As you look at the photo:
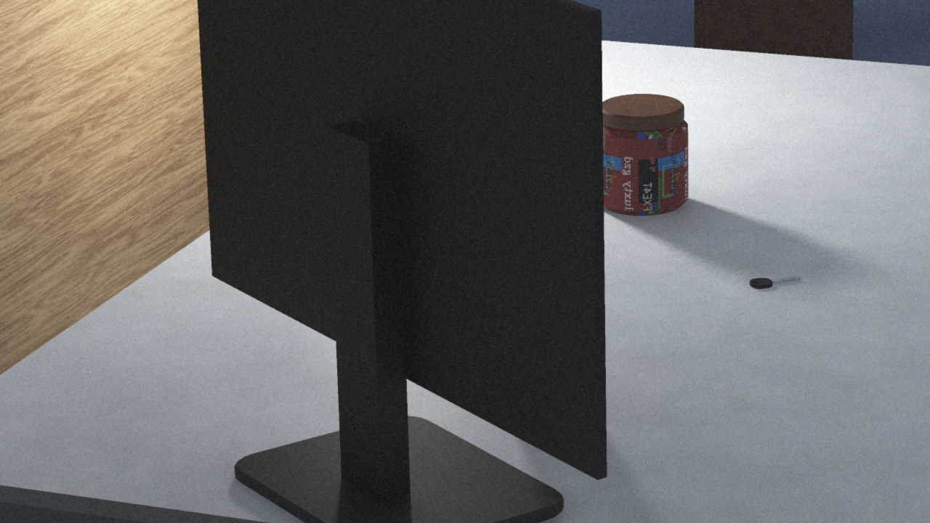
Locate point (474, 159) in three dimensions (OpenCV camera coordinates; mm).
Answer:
(6, -69, 2195)

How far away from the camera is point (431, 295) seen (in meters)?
2.278

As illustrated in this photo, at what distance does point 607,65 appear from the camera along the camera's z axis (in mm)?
3471

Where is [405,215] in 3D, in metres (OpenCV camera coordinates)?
(-0.042, -0.033, 2.286)

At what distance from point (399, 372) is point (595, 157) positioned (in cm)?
31.6

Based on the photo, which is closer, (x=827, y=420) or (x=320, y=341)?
(x=827, y=420)

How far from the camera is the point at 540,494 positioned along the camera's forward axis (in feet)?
7.708

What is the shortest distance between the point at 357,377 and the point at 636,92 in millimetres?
1096

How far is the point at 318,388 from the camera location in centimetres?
258.9

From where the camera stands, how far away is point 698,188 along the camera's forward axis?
3057mm

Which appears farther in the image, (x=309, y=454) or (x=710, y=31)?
(x=710, y=31)

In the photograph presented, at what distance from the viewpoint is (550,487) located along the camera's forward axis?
2.362 meters

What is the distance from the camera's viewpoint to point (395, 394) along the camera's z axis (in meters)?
2.326

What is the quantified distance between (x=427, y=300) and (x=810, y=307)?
55.5 centimetres

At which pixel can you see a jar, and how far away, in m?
(644, 154), 2.958 m

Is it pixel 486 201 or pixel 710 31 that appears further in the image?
pixel 710 31

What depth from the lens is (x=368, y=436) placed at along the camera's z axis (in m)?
2.340

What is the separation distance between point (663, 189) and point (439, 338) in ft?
2.396
